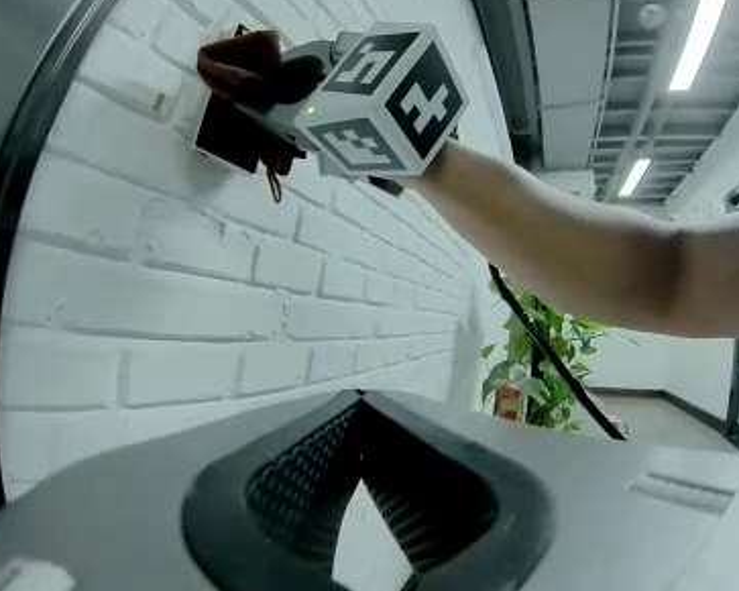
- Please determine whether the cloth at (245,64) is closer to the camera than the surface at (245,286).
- Yes.
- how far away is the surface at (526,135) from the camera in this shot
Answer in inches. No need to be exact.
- 129 in.
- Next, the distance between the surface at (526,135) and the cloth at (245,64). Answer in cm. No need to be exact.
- 412 cm.
